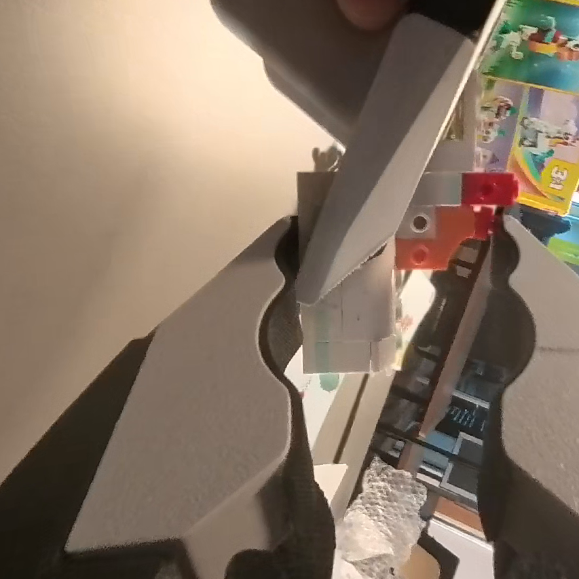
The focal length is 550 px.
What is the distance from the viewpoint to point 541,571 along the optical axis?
0.06m

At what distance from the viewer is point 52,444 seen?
84 millimetres

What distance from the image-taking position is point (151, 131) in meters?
0.20

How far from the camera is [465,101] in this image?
0.12 m

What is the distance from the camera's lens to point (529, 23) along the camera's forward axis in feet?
1.54

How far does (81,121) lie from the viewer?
17.2 cm

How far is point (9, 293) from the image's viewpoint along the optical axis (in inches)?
6.87

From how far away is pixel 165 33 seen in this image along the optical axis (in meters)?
0.18
